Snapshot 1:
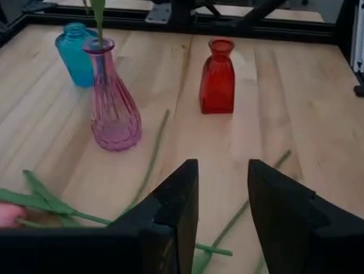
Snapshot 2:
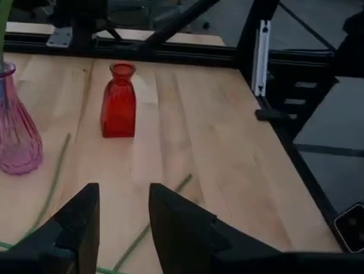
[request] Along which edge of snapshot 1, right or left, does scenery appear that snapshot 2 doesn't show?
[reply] left
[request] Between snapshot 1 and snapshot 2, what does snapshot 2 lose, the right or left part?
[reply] left
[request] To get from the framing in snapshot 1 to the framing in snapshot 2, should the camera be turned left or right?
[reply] right
